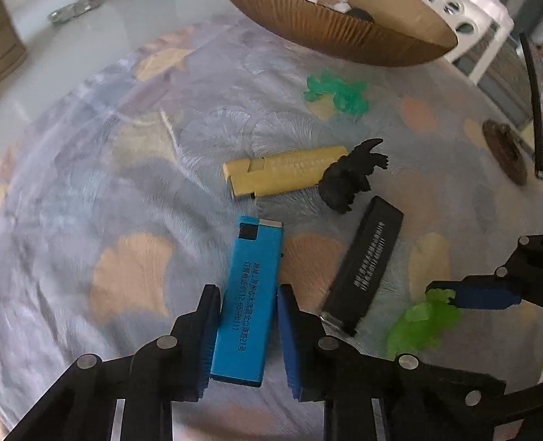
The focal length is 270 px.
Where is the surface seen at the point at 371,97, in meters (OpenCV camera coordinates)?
(0.090, -0.107, 0.205)

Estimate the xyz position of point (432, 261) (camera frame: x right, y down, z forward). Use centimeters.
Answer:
(10.8, 2.7, 15.4)

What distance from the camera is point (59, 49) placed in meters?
0.191

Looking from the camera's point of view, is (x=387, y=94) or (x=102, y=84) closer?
(x=102, y=84)

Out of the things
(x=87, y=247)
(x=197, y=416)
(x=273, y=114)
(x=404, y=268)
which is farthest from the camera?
(x=273, y=114)

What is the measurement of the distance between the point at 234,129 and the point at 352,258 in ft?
0.355

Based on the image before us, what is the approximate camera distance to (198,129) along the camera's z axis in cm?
16.3

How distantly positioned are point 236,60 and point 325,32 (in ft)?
0.265

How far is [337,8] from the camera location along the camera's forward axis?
243 millimetres

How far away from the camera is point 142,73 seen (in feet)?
0.583

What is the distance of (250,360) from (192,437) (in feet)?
0.183

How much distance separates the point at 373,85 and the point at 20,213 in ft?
0.995

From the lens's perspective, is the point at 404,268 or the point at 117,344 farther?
the point at 404,268

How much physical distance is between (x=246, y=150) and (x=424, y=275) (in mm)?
139

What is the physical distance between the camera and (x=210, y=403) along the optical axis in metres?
0.106

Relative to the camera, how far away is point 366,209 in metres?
0.153

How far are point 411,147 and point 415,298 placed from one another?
11.9 centimetres

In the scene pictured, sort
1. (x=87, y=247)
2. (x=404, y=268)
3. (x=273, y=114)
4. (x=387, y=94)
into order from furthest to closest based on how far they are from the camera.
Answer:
(x=387, y=94), (x=273, y=114), (x=404, y=268), (x=87, y=247)

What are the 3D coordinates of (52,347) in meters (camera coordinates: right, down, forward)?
(-0.118, 0.070, 0.097)

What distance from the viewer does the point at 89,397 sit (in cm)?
4.5

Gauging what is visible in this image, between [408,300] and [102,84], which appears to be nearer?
[408,300]

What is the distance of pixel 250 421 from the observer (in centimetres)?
10.5

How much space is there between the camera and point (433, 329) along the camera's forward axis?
4.53 inches
